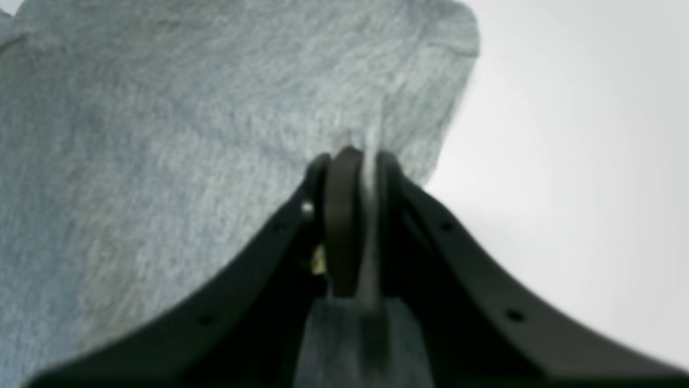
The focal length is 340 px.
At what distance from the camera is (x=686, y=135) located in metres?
0.123

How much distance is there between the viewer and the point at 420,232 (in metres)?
0.085

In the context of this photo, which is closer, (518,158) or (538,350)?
(538,350)

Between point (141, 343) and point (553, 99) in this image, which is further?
point (553, 99)

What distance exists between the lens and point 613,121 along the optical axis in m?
0.132

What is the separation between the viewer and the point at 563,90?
0.139 metres

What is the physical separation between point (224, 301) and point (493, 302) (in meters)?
0.049

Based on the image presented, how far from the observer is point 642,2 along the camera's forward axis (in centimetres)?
13.8

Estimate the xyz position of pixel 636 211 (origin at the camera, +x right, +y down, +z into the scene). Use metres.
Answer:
(0.112, 0.007, 0.122)

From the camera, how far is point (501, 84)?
0.146m

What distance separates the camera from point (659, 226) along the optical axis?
11.9 cm

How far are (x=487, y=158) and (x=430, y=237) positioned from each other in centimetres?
7.6

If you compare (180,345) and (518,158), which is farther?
(518,158)

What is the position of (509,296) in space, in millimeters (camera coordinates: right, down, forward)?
(31, 19, 61)

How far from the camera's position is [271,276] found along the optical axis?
0.070 m

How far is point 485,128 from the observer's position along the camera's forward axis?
0.143 metres

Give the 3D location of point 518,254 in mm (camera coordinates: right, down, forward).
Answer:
(68, 23, 128)

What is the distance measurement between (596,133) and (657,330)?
76 millimetres

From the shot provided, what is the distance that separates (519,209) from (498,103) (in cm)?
4.8

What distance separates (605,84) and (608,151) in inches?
1.18
